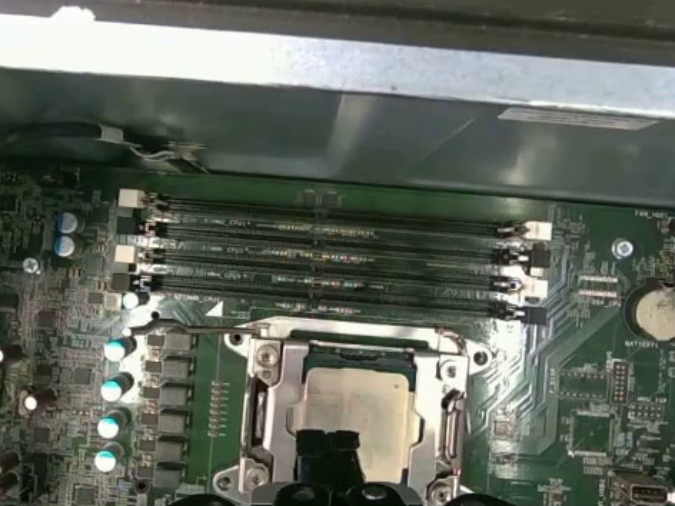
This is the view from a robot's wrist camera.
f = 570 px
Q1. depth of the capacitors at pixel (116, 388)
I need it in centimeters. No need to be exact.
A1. 21 centimetres

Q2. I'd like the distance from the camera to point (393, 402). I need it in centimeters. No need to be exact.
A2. 21 centimetres

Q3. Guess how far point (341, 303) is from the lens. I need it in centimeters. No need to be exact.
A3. 22 centimetres

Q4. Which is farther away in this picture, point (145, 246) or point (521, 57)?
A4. Point (145, 246)

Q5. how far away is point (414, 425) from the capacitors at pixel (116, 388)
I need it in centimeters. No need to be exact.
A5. 11 centimetres

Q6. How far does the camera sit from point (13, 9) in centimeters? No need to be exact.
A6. 7 centimetres

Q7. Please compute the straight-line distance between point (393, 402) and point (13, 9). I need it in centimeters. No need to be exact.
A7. 18 centimetres

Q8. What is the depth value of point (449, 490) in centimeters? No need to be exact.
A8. 22 centimetres

